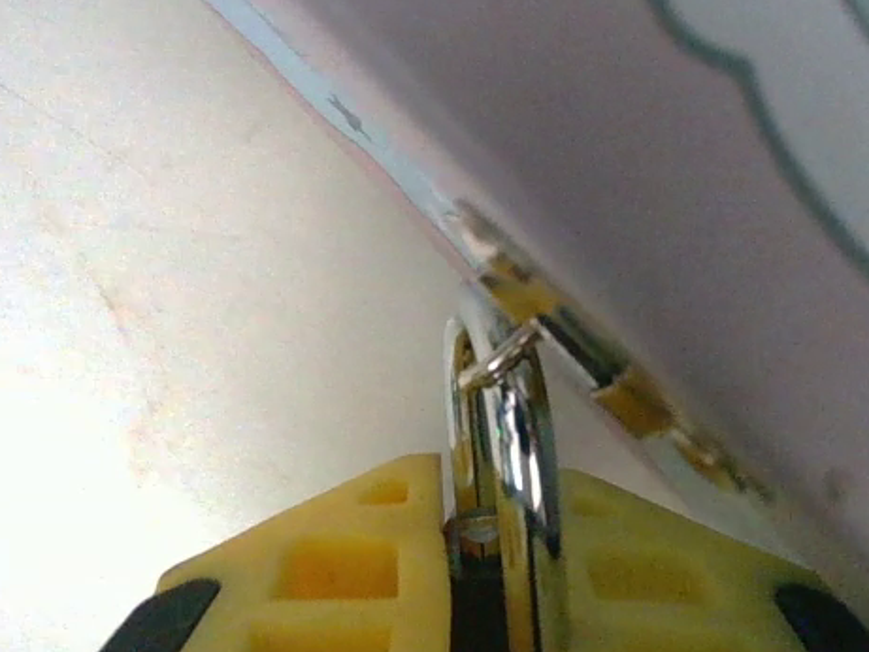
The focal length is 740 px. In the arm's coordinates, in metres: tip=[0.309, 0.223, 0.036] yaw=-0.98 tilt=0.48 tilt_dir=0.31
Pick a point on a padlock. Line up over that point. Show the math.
Padlock: at (504, 436)
Spot straight below the gripper: (499, 502)
Offset right in the image ≈ -0.003 m
Offset up in the image ≈ 0.015 m
Image right, in the arm's axes = (cos(yaw), sin(yaw)) = (cos(-0.98), sin(-0.98)) = (0.557, -0.830)
Image up, in the arm's axes = (-sin(yaw), cos(yaw)) = (0.830, 0.557)
Move = offset right × image right + offset up × image up = -0.003 × (0.557, -0.830) + 0.015 × (0.830, 0.557) = (0.011, 0.011) m
Target = tip + move = (0.309, 0.223) + (0.011, 0.011) = (0.320, 0.234) m
Length of the move = √(0.011² + 0.011²) = 0.016 m
Lined up before moving (within 0.02 m)? 0.016 < 0.02, so yes
